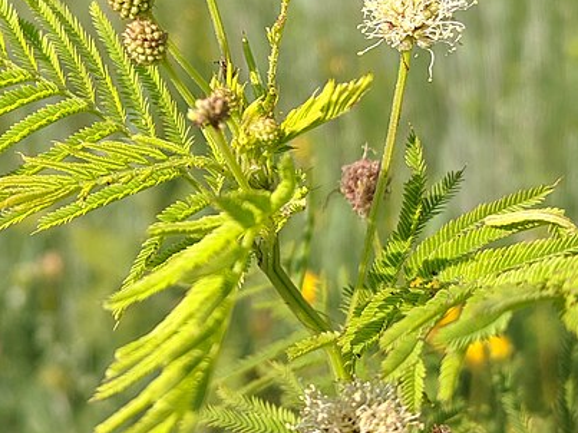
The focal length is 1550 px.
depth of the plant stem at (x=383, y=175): 21.9 cm
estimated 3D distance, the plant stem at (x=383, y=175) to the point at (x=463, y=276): 1.8 cm
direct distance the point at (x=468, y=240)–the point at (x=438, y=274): 0.7 cm
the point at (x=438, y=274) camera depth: 21.8 cm
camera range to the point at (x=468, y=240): 21.6 cm
